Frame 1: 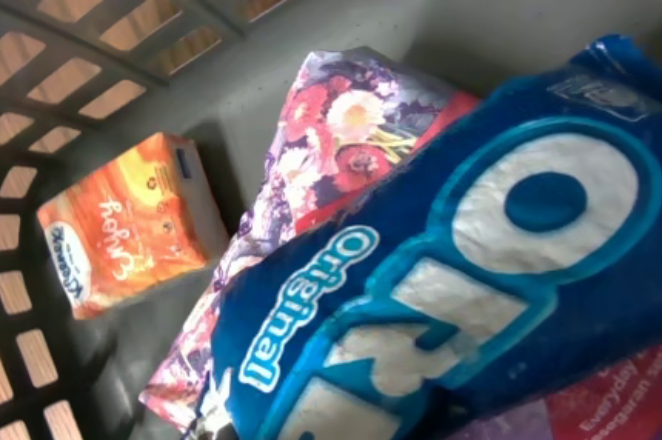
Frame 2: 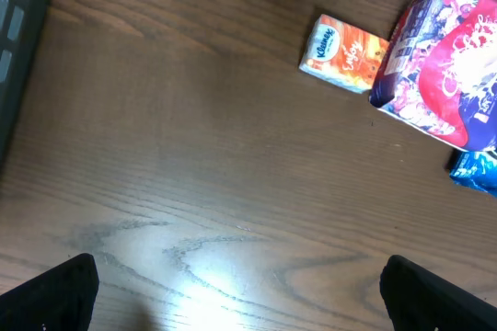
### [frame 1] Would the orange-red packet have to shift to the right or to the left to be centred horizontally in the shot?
right

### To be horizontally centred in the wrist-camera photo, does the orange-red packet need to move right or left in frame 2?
left

